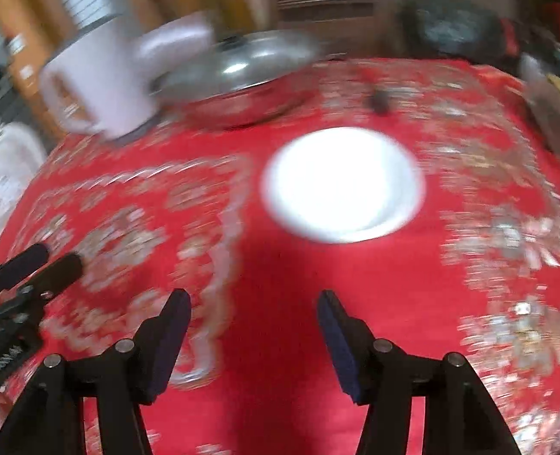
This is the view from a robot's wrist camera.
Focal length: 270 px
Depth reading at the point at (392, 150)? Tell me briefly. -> 23.3 cm, roughly.
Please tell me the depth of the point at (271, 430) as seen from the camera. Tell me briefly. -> Approximately 16.1 cm.
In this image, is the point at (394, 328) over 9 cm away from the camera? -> yep
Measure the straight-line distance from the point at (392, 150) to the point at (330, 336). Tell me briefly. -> That's roughly 20.0 cm.
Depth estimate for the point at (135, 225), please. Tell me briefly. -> The camera is 30.4 cm from the point at (135, 225).
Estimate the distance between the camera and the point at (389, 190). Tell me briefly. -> Approximately 24.3 cm.
